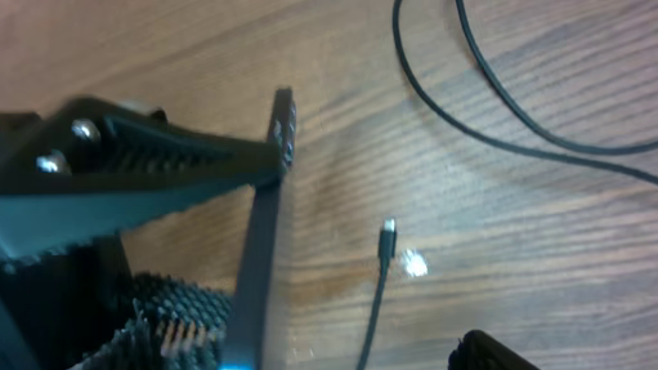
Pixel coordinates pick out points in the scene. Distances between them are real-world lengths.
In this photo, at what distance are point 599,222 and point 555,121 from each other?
0.234ft

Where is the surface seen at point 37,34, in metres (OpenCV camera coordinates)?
(-0.307, -0.159, 0.431)

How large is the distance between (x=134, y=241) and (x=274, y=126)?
26.1cm

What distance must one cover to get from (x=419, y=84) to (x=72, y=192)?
0.262 m

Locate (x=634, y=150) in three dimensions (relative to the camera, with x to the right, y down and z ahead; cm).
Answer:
(19.5, -2.2, 27.2)

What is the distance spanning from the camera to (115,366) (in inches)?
2.97

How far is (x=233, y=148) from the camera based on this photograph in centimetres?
13.1

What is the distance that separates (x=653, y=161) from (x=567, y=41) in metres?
0.097

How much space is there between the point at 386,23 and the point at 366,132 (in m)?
0.088

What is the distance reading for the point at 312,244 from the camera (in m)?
0.317

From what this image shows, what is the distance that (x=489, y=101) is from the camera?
300 mm

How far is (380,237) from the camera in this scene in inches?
11.88

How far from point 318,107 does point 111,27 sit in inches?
9.33

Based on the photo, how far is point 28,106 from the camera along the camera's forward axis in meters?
0.418

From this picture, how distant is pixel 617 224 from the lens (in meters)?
0.267

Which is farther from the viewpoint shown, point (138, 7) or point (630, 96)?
point (138, 7)

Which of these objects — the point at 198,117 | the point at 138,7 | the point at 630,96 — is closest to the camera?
the point at 630,96

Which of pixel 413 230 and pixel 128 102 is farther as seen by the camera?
pixel 128 102

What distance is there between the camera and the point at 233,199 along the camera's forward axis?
0.340 meters

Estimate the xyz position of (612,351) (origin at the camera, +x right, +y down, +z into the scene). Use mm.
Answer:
(174, 102, 257)

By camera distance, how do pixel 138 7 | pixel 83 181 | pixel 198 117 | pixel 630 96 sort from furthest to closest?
pixel 138 7, pixel 198 117, pixel 630 96, pixel 83 181

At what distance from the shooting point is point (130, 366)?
0.078m

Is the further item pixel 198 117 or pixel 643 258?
pixel 198 117
